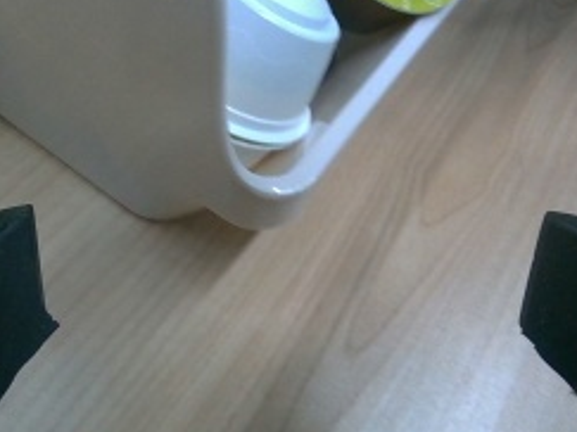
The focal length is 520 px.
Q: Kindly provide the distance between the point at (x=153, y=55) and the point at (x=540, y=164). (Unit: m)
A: They're about 0.177 m apart.
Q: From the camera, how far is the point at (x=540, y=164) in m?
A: About 0.223 m.
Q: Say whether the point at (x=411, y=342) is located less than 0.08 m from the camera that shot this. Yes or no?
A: no
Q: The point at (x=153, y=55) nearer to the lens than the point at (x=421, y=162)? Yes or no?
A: yes
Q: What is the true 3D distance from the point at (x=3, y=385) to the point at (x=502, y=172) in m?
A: It comes to 0.197 m.
